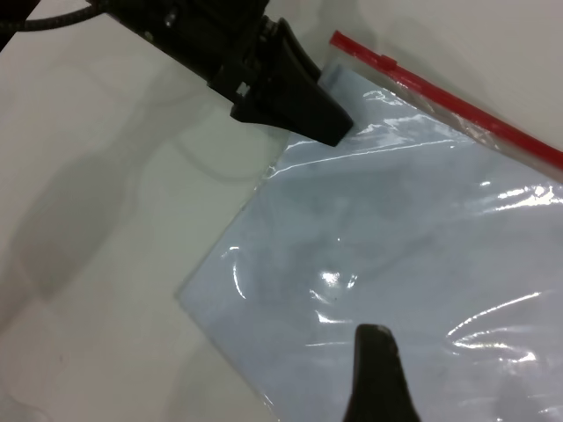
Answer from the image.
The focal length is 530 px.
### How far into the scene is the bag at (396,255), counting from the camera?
about 0.340 m

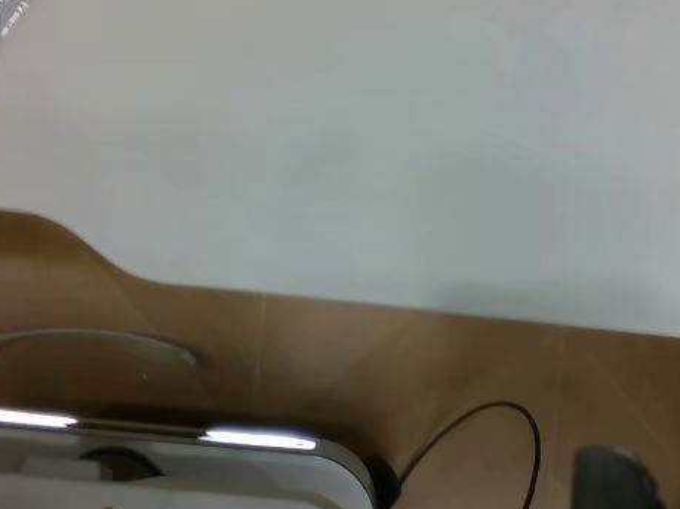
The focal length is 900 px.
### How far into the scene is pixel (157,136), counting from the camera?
about 0.413 m

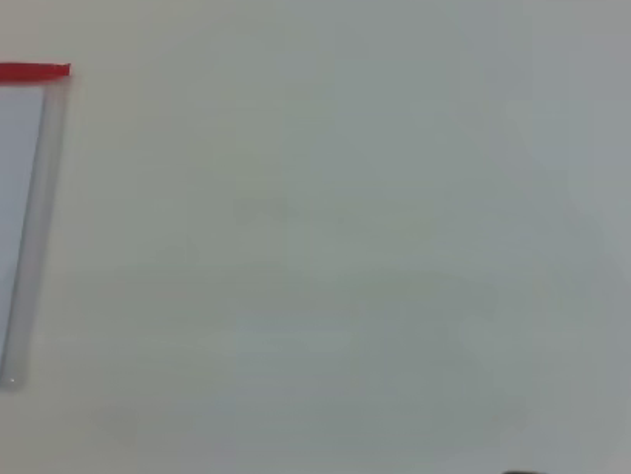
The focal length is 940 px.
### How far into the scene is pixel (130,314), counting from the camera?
about 0.540 m

